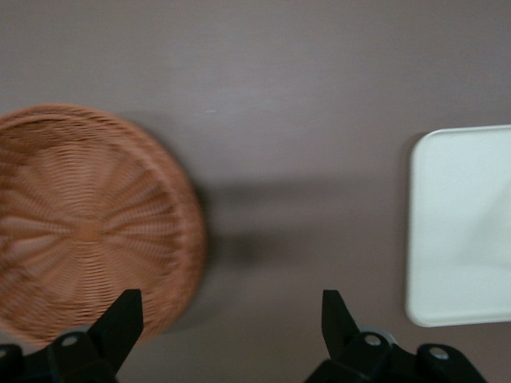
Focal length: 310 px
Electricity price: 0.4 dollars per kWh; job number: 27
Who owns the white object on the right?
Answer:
Can't tell from the photo.
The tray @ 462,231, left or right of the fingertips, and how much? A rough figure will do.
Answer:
Looks like 28 cm to the right.
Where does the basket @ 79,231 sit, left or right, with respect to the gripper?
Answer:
Left, judging by the image.
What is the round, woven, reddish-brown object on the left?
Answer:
A wicker basket.
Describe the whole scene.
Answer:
A round, reddish-brown wicker basket is on the left and a white tray with rounded corners is on the right, both partly cut off by the photo's edges. They rest on a plain greyish-brown surface with soft shadows between them. Two black gripper fingers reach in from the bottom edge.
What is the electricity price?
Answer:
The electricity price is 0.4 dollars per kWh.
